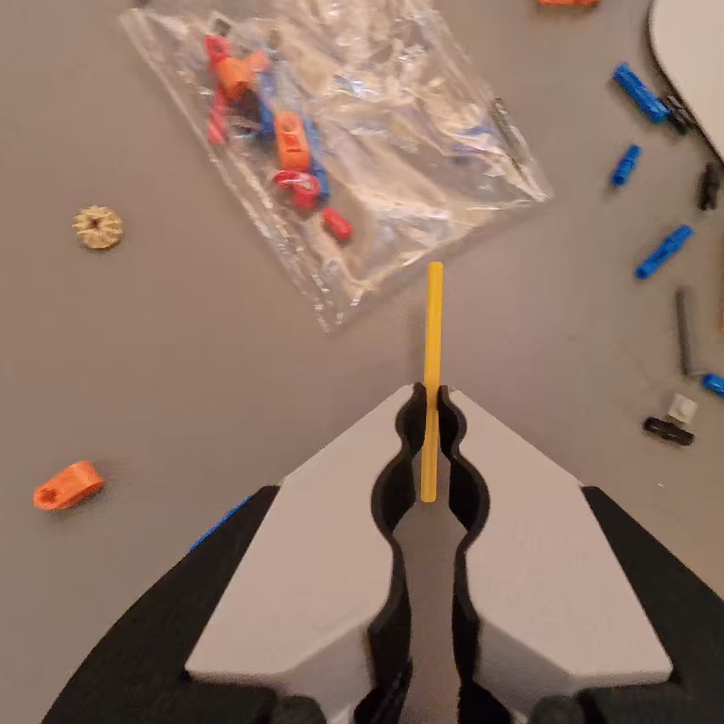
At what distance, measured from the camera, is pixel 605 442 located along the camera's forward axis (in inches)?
6.17

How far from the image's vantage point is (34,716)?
143 millimetres

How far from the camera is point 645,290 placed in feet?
0.553

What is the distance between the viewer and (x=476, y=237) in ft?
0.572

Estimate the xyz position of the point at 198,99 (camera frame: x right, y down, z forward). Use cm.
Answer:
(-4.8, -8.1, 18.6)

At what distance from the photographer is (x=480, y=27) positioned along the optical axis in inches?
7.54

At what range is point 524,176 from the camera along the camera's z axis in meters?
0.177

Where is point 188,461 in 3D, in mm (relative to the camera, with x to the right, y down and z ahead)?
(-50, 32, 160)

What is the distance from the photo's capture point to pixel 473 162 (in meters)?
0.180

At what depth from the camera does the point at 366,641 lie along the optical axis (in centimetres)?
6.3

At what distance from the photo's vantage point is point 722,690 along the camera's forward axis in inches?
1.97

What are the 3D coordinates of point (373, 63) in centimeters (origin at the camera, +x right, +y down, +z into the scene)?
(0.8, -9.7, 18.8)
